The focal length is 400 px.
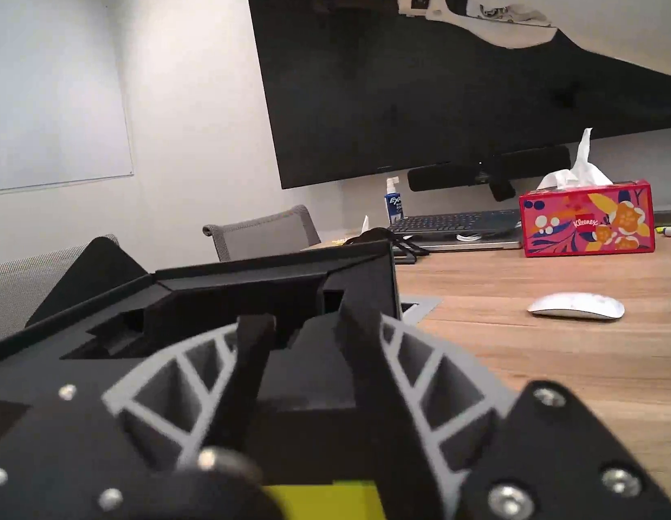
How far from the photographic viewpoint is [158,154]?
2.275 metres

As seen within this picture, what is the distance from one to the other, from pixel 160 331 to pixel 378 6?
0.966 ft

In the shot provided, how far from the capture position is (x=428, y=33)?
1095 mm

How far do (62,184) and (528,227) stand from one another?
245.2 cm

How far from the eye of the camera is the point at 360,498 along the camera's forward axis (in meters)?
0.096

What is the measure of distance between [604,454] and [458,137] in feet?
3.886

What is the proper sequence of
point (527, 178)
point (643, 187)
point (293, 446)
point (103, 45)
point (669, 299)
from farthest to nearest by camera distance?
1. point (103, 45)
2. point (527, 178)
3. point (643, 187)
4. point (669, 299)
5. point (293, 446)

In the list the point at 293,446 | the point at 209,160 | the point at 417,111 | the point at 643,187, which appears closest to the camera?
the point at 293,446

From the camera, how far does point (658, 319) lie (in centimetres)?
41.5

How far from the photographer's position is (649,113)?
855 mm

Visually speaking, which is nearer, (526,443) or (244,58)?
(526,443)

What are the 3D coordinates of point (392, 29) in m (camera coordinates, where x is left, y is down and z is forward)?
(-0.187, -0.717, 1.151)

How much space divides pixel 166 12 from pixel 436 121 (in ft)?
5.775

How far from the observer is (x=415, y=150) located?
3.999 feet

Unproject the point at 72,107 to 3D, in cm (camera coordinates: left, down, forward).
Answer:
(162.0, -92.0, 214.0)

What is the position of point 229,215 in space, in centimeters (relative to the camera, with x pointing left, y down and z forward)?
(54.5, -22.5, 201.5)

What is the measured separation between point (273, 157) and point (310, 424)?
173.4cm

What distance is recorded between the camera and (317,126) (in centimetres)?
140.6

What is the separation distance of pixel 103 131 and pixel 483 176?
7.620 ft

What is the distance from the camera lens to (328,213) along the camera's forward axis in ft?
5.411

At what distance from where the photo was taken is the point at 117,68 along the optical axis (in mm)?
2344

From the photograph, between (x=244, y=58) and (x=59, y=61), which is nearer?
(x=244, y=58)

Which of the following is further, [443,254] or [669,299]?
[443,254]
